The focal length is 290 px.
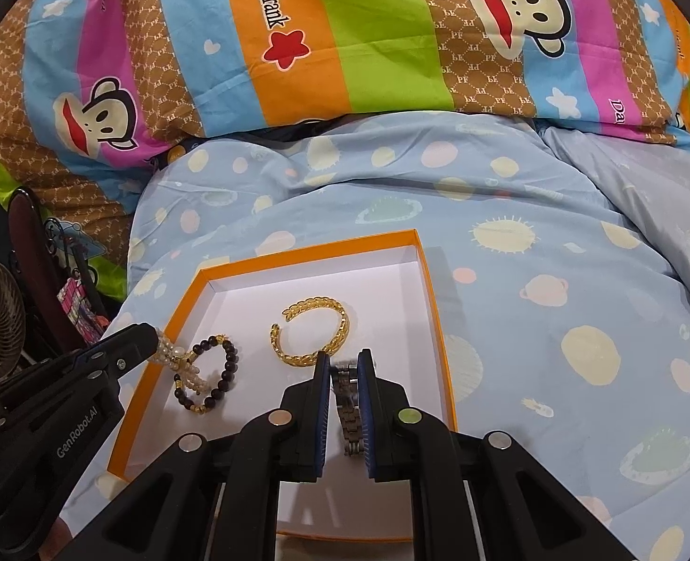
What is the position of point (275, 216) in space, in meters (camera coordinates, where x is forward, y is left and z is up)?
(0.339, 0.083, 0.077)

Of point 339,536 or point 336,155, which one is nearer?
point 339,536

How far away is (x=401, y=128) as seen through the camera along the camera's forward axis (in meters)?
0.35

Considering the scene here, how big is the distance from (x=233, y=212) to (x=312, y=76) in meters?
0.25

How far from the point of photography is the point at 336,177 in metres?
0.34

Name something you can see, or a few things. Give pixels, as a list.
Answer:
- gold cuff bracelet [314,335]
- silver metal watch band [349,411]
- dark bead bracelet [225,375]
- pearl bracelet [187,373]

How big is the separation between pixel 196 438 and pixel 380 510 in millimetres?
100

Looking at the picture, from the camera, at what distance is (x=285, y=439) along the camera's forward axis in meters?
0.07

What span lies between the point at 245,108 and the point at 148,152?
221 millimetres

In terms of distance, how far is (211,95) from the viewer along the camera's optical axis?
378mm

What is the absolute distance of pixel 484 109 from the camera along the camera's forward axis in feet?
1.12

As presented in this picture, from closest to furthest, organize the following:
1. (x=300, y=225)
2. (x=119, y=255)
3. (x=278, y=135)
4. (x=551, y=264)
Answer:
(x=551, y=264)
(x=300, y=225)
(x=278, y=135)
(x=119, y=255)

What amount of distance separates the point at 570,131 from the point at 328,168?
41.5 cm

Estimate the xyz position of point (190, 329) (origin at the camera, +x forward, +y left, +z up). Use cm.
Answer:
(23.2, 13.8, -4.2)

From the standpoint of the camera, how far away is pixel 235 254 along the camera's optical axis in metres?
0.32

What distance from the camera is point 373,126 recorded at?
37.3cm

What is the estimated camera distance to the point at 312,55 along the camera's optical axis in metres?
0.33

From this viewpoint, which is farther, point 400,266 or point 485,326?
point 400,266
